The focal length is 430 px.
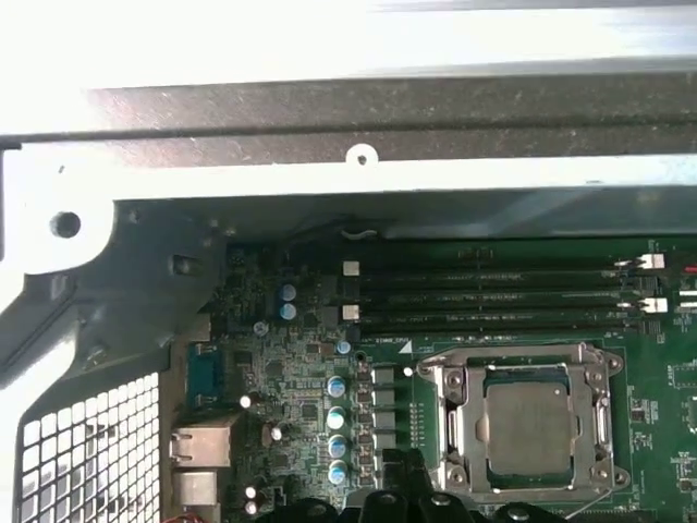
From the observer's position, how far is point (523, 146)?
0.070 m

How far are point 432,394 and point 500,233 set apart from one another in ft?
0.281

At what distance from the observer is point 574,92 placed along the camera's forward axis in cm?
6.9

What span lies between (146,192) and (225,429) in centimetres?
14.2

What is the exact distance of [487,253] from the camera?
216mm

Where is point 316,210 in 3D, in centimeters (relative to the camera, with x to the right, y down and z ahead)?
(-1.2, -2.0, 15.5)

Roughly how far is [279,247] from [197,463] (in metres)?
0.105

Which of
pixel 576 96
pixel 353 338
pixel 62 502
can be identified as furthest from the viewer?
pixel 353 338

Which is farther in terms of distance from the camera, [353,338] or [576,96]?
[353,338]

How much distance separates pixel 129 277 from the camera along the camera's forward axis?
10.5cm

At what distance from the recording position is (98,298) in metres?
0.094

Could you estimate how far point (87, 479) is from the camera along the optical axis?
130 millimetres

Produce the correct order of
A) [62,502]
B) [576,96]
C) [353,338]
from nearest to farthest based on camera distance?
1. [576,96]
2. [62,502]
3. [353,338]

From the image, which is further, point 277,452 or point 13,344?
point 277,452

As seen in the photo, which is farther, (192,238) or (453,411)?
(453,411)

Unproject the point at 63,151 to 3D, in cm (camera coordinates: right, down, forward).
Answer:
(-4.7, -1.9, 7.1)

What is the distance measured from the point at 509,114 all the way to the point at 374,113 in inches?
0.85

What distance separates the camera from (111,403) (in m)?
0.144

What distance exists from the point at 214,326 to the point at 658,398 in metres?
0.225

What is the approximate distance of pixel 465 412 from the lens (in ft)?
0.670

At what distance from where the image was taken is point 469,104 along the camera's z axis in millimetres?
69

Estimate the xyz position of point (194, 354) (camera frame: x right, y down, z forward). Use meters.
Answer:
(-0.074, 0.042, 0.207)

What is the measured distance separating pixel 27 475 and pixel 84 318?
5.1cm
